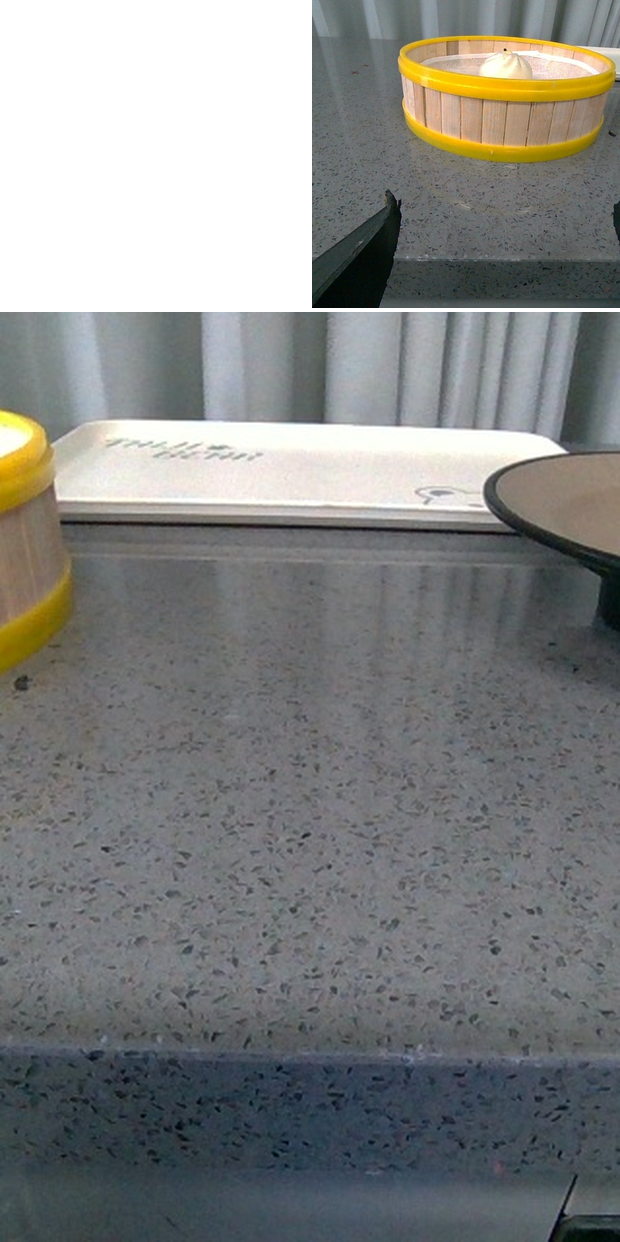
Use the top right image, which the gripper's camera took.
the yellow-rimmed wooden steamer near [501, 119] along-axis offset from fingertips (cm) ... 10
hand-frame displacement to the white pleated bun near [506, 65] (cm) ... 2 right; 2 up; 19 forward
